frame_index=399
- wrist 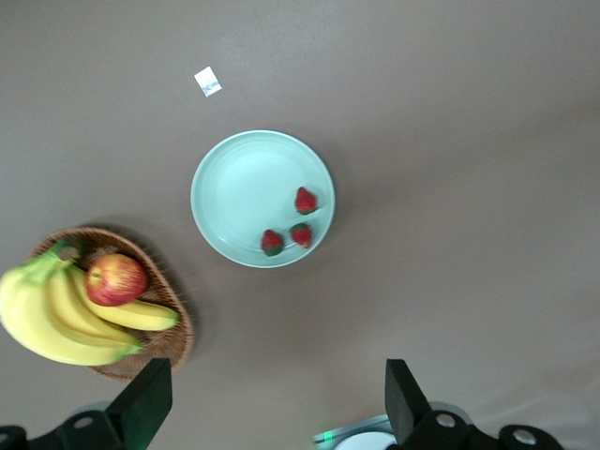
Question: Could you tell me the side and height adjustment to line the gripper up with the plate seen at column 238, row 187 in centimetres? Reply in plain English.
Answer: About 8.1 cm left and 9.1 cm up.

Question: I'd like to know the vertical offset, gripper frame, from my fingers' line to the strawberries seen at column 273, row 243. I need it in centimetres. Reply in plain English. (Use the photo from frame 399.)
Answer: Should be 1.1 cm up.

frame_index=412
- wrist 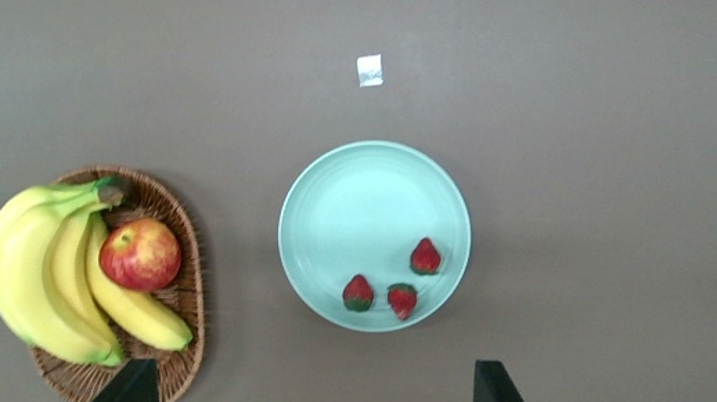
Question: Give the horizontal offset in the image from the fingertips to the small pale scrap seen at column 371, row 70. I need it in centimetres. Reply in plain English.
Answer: For the small pale scrap seen at column 371, row 70: 3.0 cm right.

